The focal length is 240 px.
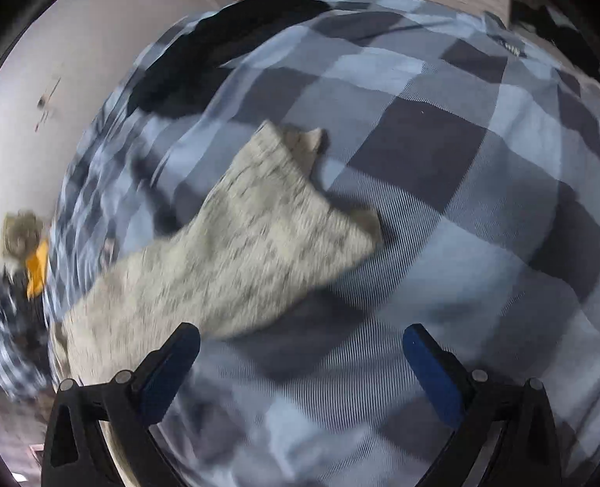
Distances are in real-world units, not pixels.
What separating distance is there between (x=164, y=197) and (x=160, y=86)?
0.200 metres

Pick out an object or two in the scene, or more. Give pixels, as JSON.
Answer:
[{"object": "shirt", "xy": [242, 245]}]

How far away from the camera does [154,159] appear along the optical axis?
0.205 metres

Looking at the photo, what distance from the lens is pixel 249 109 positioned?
16.9 centimetres

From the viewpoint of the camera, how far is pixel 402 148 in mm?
120

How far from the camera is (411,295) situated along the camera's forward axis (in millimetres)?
109

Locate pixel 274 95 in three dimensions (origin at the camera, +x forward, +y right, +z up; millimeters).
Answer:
(163, -20, 117)

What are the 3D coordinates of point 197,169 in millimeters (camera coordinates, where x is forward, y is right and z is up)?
(175, -82, 61)

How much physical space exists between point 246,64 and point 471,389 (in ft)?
0.926

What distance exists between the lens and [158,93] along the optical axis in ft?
0.790

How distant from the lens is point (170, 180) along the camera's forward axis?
0.187 metres

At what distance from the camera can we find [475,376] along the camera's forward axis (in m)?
0.057

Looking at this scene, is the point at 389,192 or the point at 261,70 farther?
the point at 261,70

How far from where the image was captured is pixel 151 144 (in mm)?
214

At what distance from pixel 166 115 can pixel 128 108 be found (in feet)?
0.635

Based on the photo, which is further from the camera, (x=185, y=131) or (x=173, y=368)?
(x=185, y=131)

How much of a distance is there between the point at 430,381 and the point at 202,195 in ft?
0.588

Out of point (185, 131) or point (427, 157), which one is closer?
point (427, 157)
